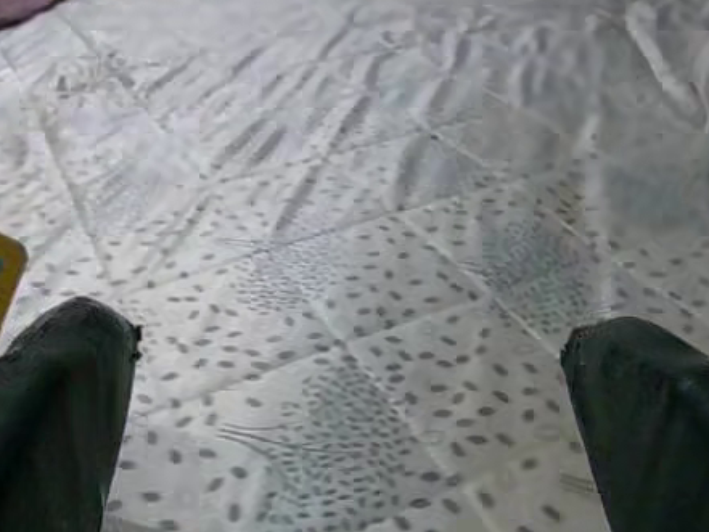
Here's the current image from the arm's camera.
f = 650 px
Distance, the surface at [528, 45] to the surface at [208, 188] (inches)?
around 16.6 in

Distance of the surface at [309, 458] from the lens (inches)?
around 11.7 in

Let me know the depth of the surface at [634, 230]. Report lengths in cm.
around 46.1 cm

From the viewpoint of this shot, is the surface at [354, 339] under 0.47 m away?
yep

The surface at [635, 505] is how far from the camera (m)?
around 0.085 m

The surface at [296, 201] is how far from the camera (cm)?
around 48.1 cm

